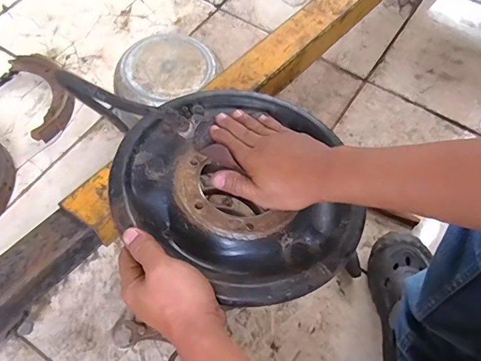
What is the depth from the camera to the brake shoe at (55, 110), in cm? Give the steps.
Edge pixels: (22, 55), (47, 142)
Actual size across the line of sight ~ 18.9 cm
Size in pixels = sqrt((47 - 22)**2 + (142 - 55)**2) = 91 px
Focal length ~ 420 px
Distance = focal length * actual size / size in pixels = 420 * 18.9 / 91 = 87.2 cm
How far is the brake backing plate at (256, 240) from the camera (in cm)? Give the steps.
Edge pixels: (110, 207), (366, 209)
Actual size across the line of sight ~ 27.7 cm
Size in pixels = sqrt((366 - 110)**2 + (209 - 207)**2) = 256 px
Distance = focal length * actual size / size in pixels = 420 * 27.7 / 256 = 45.4 cm
